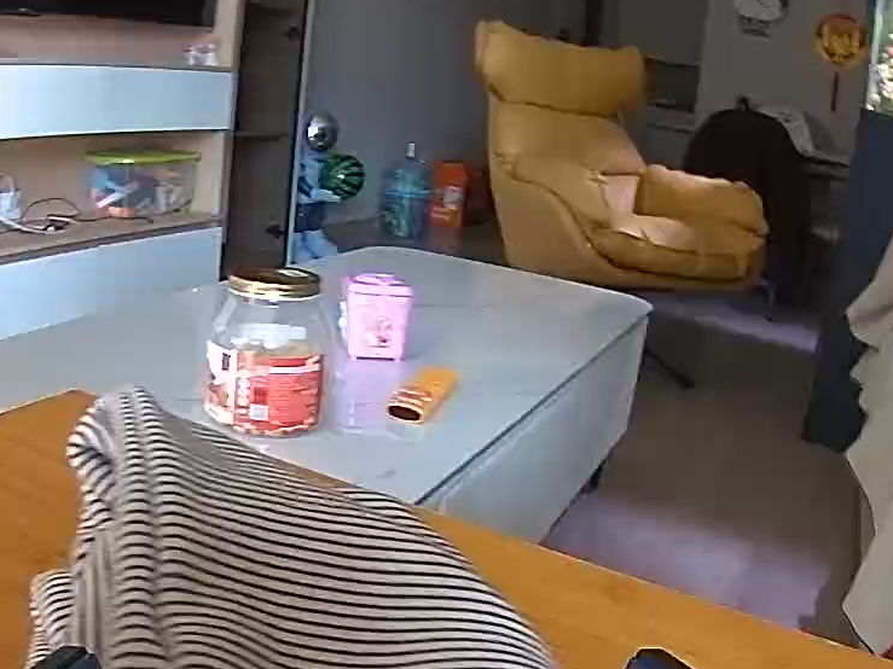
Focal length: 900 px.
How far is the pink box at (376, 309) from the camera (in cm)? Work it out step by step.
True span ≈ 9.9 cm
Edge pixels: (374, 357), (378, 273)
Apparent span = sqrt((378 - 374)^2 + (357 - 273)^2) = 84 px
Distance from the camera = focal length * true span / apparent span = 900 * 9.9 / 84 = 106.1 cm
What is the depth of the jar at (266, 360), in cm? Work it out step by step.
True span ≈ 14.8 cm
Edge pixels: (262, 433), (272, 268)
Apparent span = sqrt((272 - 262)^2 + (433 - 268)^2) = 165 px
Distance from the camera = focal length * true span / apparent span = 900 * 14.8 / 165 = 80.7 cm
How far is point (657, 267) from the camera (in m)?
2.15
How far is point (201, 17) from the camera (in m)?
2.60
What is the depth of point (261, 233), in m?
3.18
